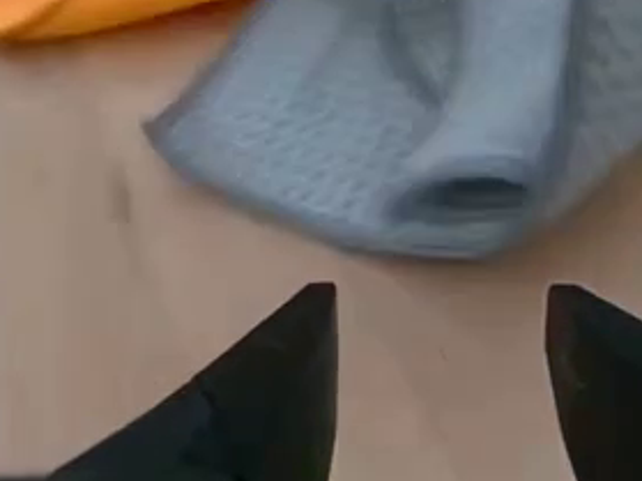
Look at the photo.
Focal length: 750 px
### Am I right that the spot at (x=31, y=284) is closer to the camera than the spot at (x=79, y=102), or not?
Yes.

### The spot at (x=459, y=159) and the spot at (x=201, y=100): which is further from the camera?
The spot at (x=201, y=100).

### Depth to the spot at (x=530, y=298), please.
Roughly 20.0 cm.

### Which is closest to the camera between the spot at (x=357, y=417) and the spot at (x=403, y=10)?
The spot at (x=357, y=417).

